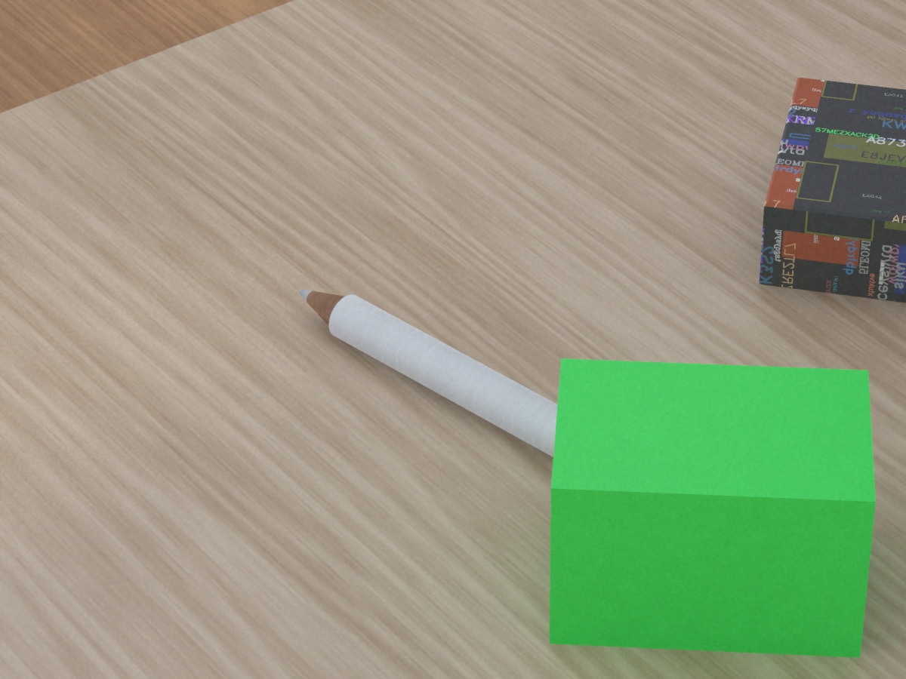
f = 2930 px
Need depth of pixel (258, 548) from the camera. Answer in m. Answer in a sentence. The camera is 0.777m from pixel (258, 548).
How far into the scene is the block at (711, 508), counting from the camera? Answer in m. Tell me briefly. Looks like 0.715m.
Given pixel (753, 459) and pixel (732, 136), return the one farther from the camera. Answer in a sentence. That's pixel (732, 136).
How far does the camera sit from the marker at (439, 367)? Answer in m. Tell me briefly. Roughly 0.819m from the viewpoint.
